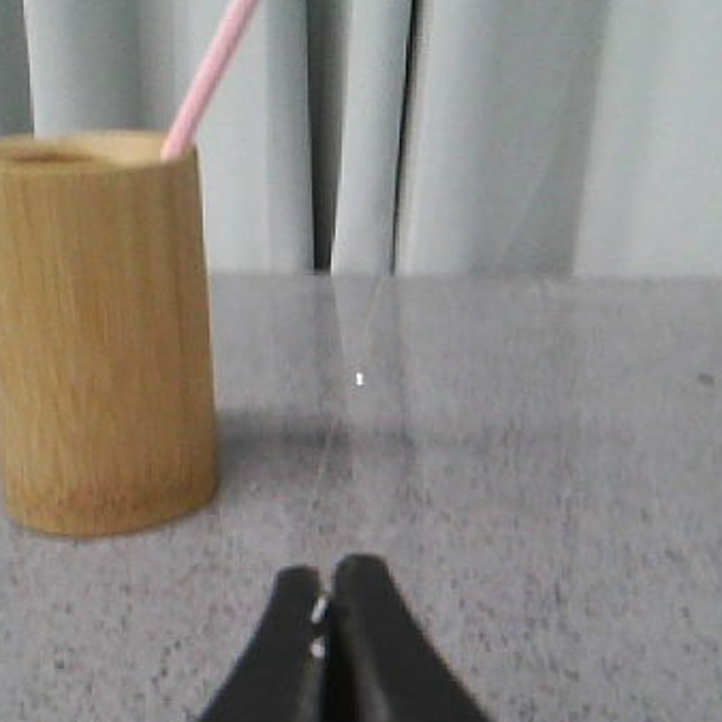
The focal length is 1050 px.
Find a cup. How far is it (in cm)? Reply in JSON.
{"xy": [86, 261], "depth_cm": 32.2}
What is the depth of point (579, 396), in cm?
48.0
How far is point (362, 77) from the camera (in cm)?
65.7
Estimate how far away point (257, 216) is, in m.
0.695
